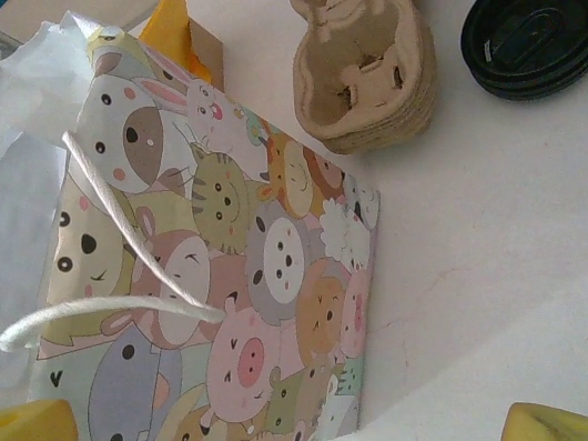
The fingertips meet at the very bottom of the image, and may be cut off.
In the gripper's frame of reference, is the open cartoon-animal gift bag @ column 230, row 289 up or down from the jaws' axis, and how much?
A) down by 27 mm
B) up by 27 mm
A
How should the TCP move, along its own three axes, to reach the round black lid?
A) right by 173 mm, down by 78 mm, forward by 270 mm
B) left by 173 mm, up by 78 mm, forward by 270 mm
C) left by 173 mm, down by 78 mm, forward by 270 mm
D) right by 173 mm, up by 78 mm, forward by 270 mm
D
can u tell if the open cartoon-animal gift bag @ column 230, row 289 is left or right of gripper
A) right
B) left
B
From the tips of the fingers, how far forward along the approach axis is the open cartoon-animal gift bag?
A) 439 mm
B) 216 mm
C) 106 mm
C
